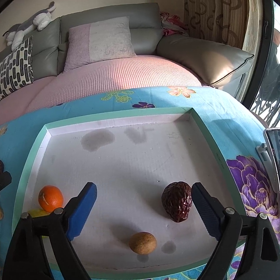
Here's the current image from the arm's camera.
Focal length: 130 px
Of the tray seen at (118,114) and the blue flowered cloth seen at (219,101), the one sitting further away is the blue flowered cloth.
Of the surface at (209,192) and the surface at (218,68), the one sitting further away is the surface at (218,68).
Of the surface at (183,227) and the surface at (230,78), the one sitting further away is the surface at (230,78).
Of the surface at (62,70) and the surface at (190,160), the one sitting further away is the surface at (62,70).
